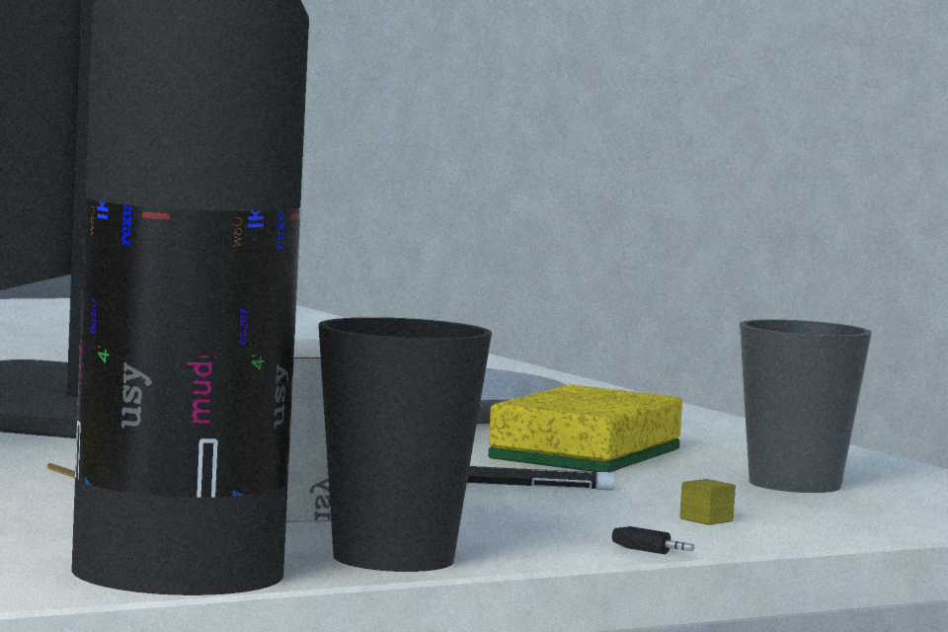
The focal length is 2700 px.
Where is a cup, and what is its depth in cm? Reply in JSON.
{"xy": [800, 401], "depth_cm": 139.0}
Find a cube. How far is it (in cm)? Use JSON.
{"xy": [707, 502], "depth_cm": 129.4}
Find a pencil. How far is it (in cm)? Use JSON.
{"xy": [542, 478], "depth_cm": 137.2}
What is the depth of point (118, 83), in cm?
106.8
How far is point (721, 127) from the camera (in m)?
4.685
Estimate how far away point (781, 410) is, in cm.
139.4
